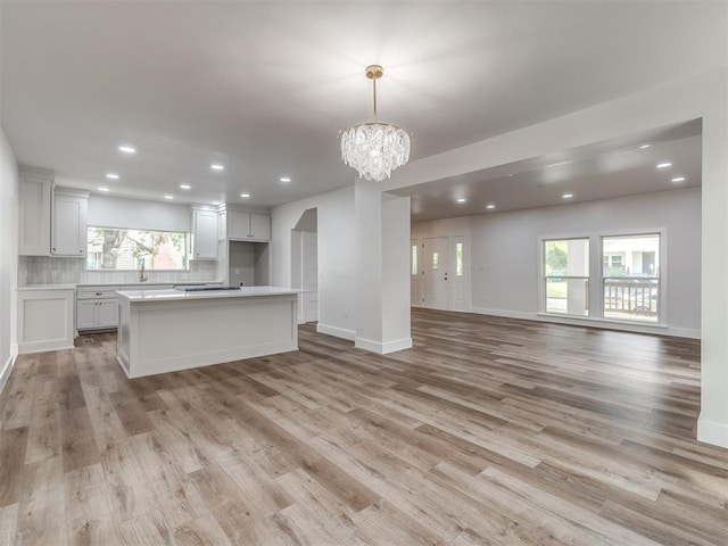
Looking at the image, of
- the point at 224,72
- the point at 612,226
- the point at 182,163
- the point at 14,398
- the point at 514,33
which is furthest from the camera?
the point at 612,226

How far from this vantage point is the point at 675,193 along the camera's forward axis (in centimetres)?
639

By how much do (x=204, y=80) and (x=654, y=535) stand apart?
12.3ft

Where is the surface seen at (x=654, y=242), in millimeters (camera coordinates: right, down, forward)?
(5407, -561, 6777)

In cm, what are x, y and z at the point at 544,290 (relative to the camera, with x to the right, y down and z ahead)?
(404, 40, 817)

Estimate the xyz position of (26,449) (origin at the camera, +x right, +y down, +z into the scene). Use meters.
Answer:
(-2.22, 1.16, 2.40)

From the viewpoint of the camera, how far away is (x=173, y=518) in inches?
69.2

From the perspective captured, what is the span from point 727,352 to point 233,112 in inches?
164

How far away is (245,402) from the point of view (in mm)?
3281

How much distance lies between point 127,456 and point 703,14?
4217 mm

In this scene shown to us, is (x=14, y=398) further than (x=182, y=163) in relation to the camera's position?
No

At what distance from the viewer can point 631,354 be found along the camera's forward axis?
5008 mm

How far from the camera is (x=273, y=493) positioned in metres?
1.96

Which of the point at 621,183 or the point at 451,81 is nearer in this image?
the point at 451,81

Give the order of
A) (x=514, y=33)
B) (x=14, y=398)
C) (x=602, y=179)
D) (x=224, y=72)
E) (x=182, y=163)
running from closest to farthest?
(x=514, y=33) → (x=224, y=72) → (x=14, y=398) → (x=182, y=163) → (x=602, y=179)

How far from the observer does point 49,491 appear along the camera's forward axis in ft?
6.40

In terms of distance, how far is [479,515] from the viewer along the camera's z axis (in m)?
1.78

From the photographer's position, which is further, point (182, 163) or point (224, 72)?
point (182, 163)

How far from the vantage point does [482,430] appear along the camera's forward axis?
2.71 meters

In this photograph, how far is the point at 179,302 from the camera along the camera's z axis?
431 cm

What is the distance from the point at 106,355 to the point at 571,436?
5.51 m

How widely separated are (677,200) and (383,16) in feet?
22.8

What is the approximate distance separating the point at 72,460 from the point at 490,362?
417 centimetres
